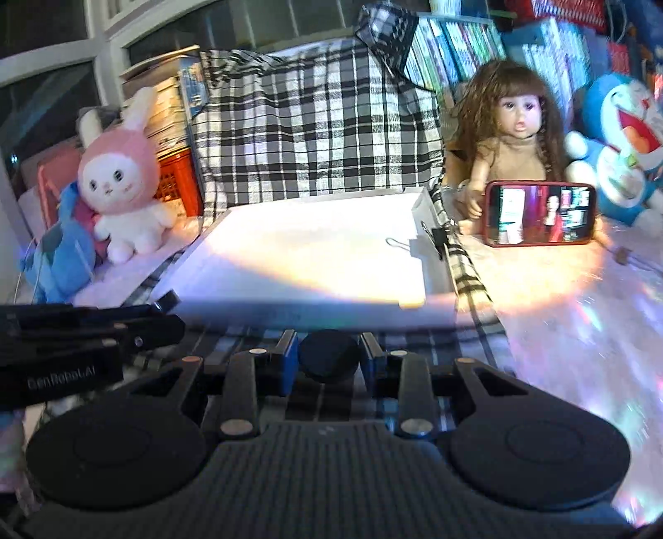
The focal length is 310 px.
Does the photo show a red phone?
Yep.

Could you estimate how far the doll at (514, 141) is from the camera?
Approximately 32.9 cm.

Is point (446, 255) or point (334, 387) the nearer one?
Looks like point (334, 387).

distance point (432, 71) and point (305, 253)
About 37.7 cm.

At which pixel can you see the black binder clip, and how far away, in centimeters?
(437, 245), 29.7 cm

